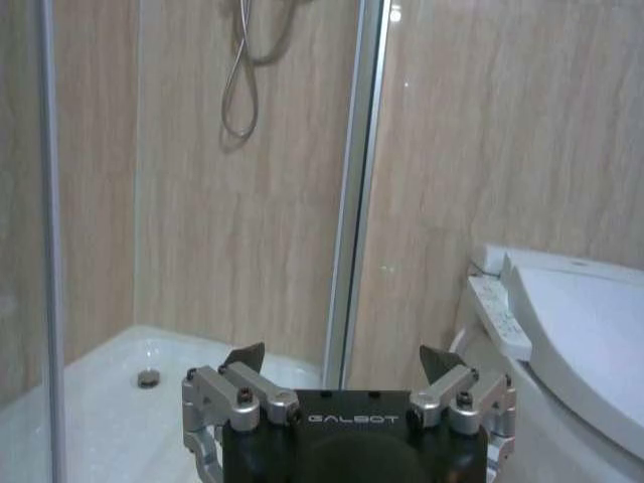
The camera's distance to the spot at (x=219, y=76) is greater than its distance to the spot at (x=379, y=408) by 1026mm.
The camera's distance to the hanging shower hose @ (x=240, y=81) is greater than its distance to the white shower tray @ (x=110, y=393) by 156mm.
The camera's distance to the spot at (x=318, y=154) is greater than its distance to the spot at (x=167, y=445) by 277mm.
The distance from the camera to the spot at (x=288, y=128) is 1169mm.
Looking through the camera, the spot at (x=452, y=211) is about 1157mm away.
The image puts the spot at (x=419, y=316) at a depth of 1199mm.
